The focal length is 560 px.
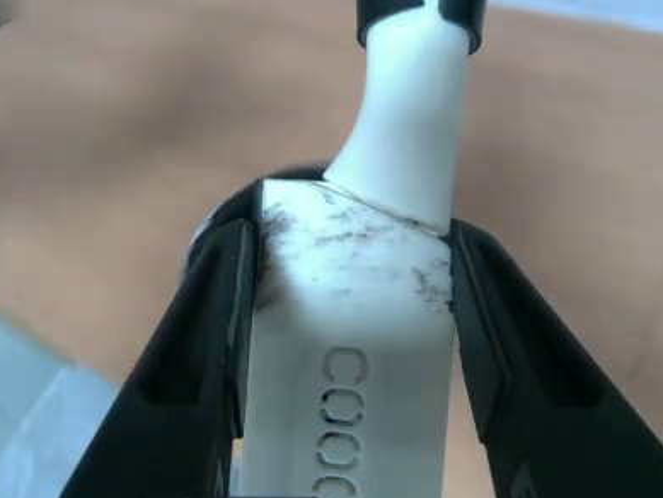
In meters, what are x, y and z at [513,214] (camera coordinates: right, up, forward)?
(0.173, 0.033, 0.539)

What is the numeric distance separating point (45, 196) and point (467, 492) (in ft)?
1.859

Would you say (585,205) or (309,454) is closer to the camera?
(309,454)

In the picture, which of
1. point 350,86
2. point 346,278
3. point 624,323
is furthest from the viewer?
point 350,86

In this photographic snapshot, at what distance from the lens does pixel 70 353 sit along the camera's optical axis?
0.539 meters

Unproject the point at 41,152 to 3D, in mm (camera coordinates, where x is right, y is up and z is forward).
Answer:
(-375, 125, 703)

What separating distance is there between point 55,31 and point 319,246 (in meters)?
0.910

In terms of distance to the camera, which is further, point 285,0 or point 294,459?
point 285,0

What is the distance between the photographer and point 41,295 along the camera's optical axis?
58.3 centimetres

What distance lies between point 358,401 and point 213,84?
663mm

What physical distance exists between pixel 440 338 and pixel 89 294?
533 millimetres

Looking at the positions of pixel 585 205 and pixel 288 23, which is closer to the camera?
pixel 585 205

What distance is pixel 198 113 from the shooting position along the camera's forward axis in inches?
27.10

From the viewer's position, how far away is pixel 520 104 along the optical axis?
0.607 meters

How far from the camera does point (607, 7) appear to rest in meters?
0.645

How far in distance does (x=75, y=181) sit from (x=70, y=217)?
54 millimetres

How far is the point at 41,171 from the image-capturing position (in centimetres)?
68.6

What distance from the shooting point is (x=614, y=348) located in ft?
1.508

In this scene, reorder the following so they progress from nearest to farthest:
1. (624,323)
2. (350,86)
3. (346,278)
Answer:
(346,278) < (624,323) < (350,86)

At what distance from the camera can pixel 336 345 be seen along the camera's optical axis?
0.117m

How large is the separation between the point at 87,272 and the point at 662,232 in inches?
22.22

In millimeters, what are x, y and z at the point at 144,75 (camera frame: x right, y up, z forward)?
(-256, 236, 747)

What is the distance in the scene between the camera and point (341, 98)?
661 mm
